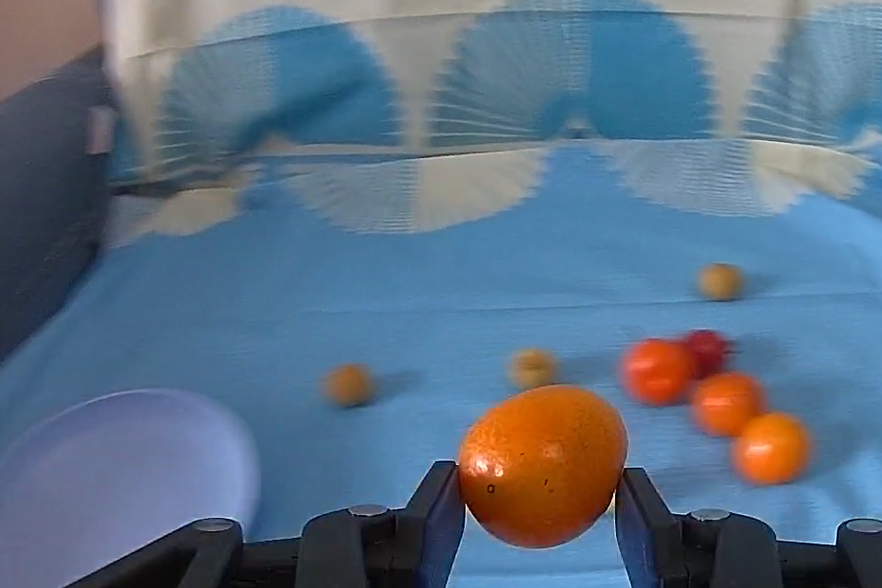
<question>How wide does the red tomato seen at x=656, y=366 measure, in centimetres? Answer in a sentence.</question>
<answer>In reality, the red tomato seen at x=656, y=366 is 4.0 centimetres wide.</answer>
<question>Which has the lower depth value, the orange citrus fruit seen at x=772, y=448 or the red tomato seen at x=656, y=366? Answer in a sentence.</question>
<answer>Looking at the orange citrus fruit seen at x=772, y=448 and the red tomato seen at x=656, y=366, the camera sits closer to the orange citrus fruit.</answer>
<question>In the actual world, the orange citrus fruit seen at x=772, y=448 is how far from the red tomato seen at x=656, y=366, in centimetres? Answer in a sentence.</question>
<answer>A string stretched from the orange citrus fruit seen at x=772, y=448 to the red tomato seen at x=656, y=366 would measure 8.2 centimetres.</answer>
